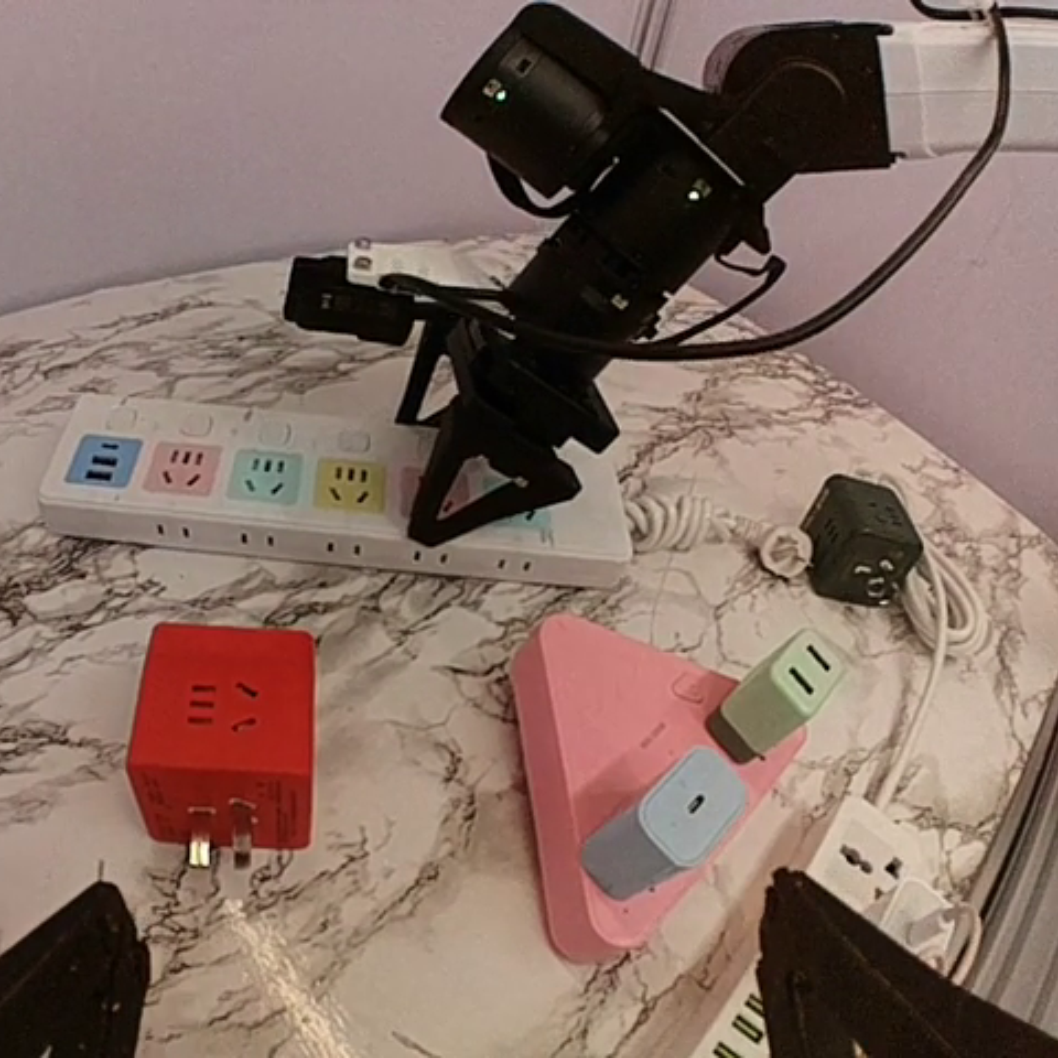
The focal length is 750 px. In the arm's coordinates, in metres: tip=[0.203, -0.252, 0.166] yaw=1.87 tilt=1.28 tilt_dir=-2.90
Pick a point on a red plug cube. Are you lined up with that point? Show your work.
Red plug cube: pixel (223, 721)
Going straight down, the gripper lands: below the image
Error right in the image ≈ -0.052 m
Error up in the image ≈ 0.098 m
Image right, in the arm's axes = (cos(yaw), sin(yaw)) = (cos(1.87), sin(1.87)) = (-0.295, 0.956)
Image up, in the arm's axes = (-sin(yaw), cos(yaw)) = (-0.956, -0.295)
Move = error right · image right + error up · image up = -0.052 · (-0.295, 0.956) + 0.098 · (-0.956, -0.295) = (-0.078, -0.079) m
New position = tip + move = (0.203, -0.252) + (-0.078, -0.079) = (0.125, -0.331) m
Length of the move = √((-0.078)² + (-0.079)²) = 0.111 m
Lined up (within 0.02 m)? 0.111 ≥ 0.02, so no
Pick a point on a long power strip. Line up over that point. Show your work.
Long power strip: pixel (865, 858)
Going straight down, the gripper lands: below the image
Error right in the image ≈ 0.197 m
Error up in the image ≈ 0.069 m
Image right, in the arm's axes = (cos(yaw), sin(yaw)) = (cos(1.87), sin(1.87)) = (-0.295, 0.956)
Image up, in the arm's axes = (-sin(yaw), cos(yaw)) = (-0.956, -0.295)
Move = error right · image right + error up · image up = 0.197 · (-0.295, 0.956) + 0.069 · (-0.956, -0.295) = (-0.124, 0.168) m
New position = tip + move = (0.203, -0.252) + (-0.124, 0.168) = (0.079, -0.084) m
Length of the move = √((-0.124)² + 0.168²) = 0.209 m
Lined up already (within 0.02 m)? 0.209 ≥ 0.02, so no
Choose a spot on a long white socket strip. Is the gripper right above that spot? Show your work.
Long white socket strip: pixel (219, 479)
Going straight down, the gripper lands: below the image
Error right in the image ≈ -0.089 m
Error up in the image ≈ 0.255 m
Image right, in the arm's axes = (cos(yaw), sin(yaw)) = (cos(1.87), sin(1.87)) = (-0.295, 0.956)
Image up, in the arm's axes = (-sin(yaw), cos(yaw)) = (-0.956, -0.295)
Move = error right · image right + error up · image up = -0.089 · (-0.295, 0.956) + 0.255 · (-0.956, -0.295) = (-0.218, -0.160) m
New position = tip + move = (0.203, -0.252) + (-0.218, -0.160) = (-0.015, -0.412) m
Length of the move = √((-0.218)² + (-0.160)²) = 0.270 m
Lined up (within 0.02 m)? 0.270 ≥ 0.02, so no
